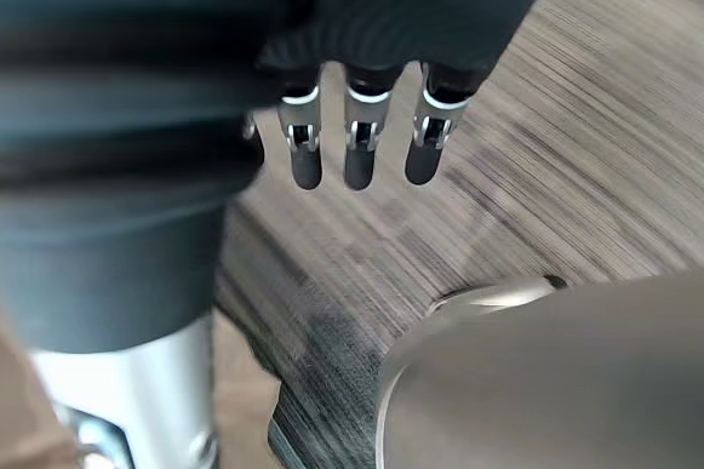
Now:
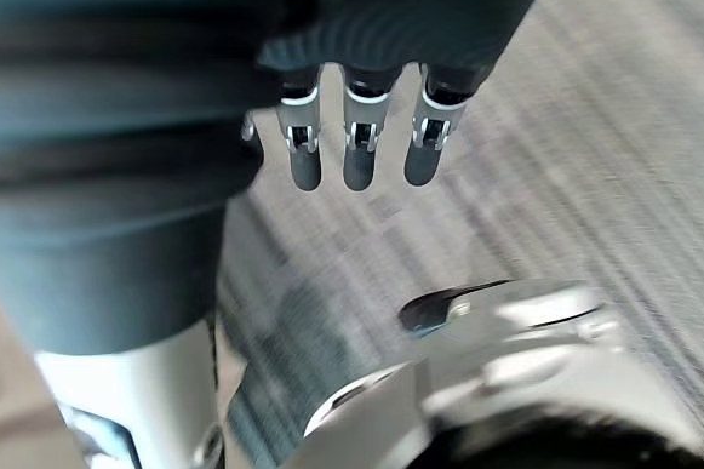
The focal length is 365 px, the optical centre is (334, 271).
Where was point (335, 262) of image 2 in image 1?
[355, 273]
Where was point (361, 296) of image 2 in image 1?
[387, 302]
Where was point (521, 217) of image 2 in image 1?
[539, 198]
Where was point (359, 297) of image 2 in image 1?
[385, 304]
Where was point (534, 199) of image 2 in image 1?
[550, 178]
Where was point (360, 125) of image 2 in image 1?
on the gripper
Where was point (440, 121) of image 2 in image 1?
on the gripper
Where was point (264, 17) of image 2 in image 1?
on the gripper
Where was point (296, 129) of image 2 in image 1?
on the gripper
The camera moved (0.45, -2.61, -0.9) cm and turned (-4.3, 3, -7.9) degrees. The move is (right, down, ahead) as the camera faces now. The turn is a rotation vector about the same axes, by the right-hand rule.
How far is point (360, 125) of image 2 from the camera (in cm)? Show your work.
Match in image 1: it moves with the camera, so can't triangulate
Estimated depth ≈ 15.7 cm
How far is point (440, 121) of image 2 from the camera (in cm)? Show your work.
Match in image 1: it moves with the camera, so can't triangulate
Estimated depth ≈ 14.0 cm
